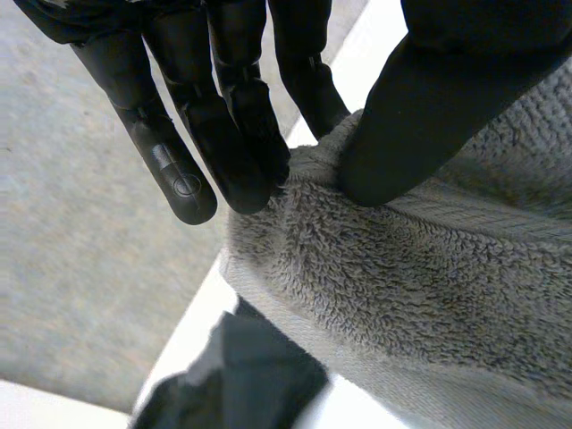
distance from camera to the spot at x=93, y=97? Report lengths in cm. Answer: Around 57.0cm.
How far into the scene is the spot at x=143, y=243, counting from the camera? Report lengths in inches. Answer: Around 24.7in.
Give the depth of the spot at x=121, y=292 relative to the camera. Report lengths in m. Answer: Around 0.621m.
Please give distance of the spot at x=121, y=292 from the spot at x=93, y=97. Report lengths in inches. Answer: Around 13.2in.
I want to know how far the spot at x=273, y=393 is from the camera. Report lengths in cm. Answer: Around 23.4cm.
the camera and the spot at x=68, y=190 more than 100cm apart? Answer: Nope.
